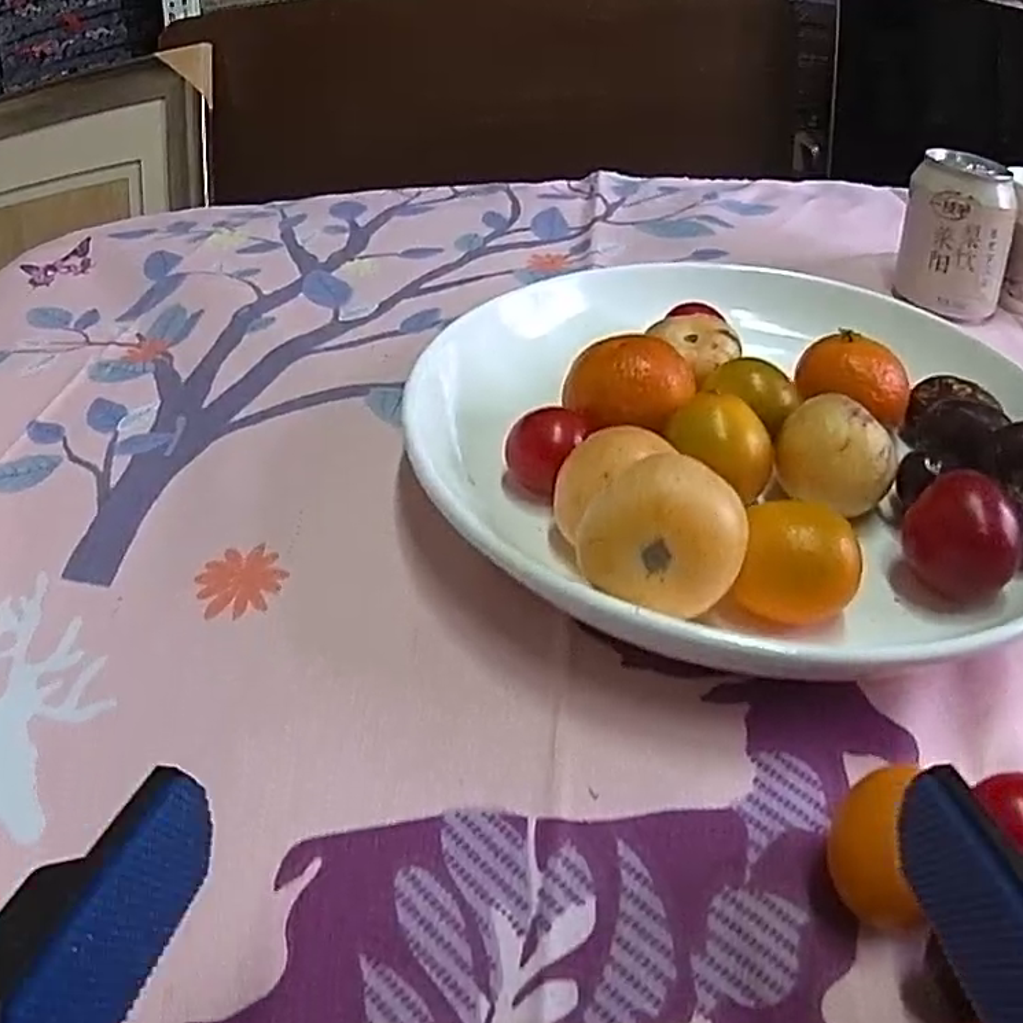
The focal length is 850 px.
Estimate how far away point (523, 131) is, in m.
1.058
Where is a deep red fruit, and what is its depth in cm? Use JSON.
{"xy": [957, 533], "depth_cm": 23.1}
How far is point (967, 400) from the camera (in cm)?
27.7
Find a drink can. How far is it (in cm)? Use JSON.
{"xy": [957, 230], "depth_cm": 40.1}
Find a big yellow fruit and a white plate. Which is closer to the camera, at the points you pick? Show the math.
Big yellow fruit: at (668, 526), depth ≈ 20.5 cm
White plate: at (499, 365), depth ≈ 33.1 cm
Compare the depths: 20.5 < 33.1
Closer to the camera: big yellow fruit
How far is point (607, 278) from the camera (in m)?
0.378
